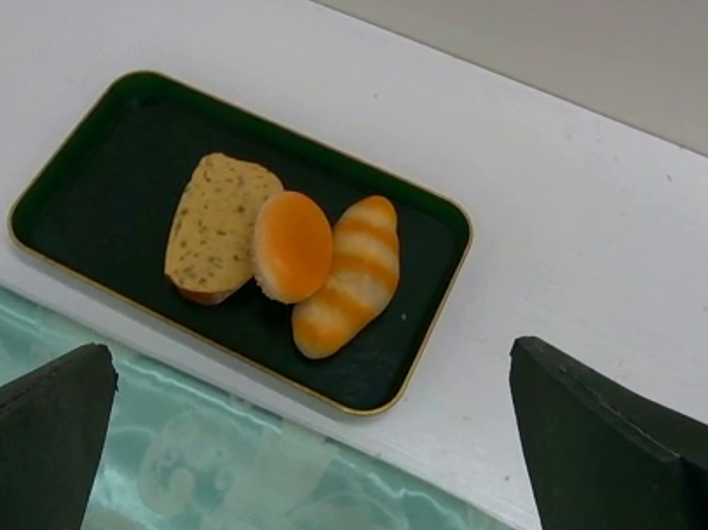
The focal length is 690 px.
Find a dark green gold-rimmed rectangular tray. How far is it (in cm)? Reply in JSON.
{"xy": [96, 210], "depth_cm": 52.7}
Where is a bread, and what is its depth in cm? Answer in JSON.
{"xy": [210, 265], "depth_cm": 48.4}
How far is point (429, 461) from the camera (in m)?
0.461
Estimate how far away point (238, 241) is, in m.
0.493
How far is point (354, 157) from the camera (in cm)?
54.6
